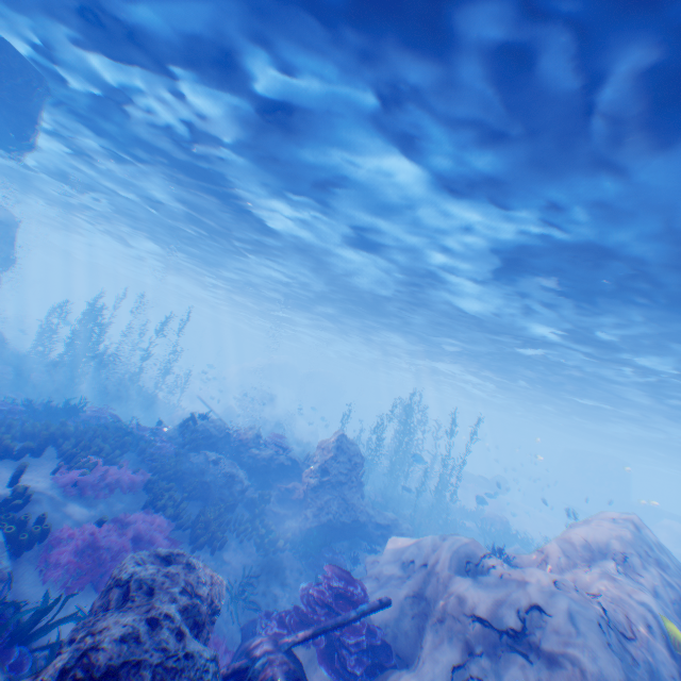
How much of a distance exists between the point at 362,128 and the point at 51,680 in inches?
434

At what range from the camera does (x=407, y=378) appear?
53656 millimetres

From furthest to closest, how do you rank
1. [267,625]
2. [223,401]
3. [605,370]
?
1. [223,401]
2. [605,370]
3. [267,625]

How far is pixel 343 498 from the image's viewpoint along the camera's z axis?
1352 cm

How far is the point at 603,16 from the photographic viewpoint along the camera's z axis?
5172 mm

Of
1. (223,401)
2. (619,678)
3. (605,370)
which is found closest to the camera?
(619,678)

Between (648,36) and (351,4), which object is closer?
(648,36)

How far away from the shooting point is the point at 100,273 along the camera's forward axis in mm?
60719

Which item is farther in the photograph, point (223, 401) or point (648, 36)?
point (223, 401)

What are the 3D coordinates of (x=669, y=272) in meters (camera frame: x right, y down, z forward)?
(9.75, -2.00, 10.08)

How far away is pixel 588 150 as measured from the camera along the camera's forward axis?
7301mm

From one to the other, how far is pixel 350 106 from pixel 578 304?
38.0 feet

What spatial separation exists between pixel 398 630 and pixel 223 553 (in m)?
5.84

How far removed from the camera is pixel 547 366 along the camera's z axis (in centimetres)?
2289

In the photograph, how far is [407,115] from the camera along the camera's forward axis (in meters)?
8.01

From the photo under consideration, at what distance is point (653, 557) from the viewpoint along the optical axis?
9812 mm

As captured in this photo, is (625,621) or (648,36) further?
(625,621)

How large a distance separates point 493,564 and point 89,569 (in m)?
9.25

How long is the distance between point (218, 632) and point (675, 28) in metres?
15.1

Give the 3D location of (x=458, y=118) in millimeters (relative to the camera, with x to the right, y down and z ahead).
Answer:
(2637, -4976, 7637)

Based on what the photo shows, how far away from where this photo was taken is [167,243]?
25891 mm

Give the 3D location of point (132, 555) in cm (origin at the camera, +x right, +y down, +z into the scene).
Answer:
(-355, 368, 582)

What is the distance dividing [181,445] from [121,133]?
12.4m
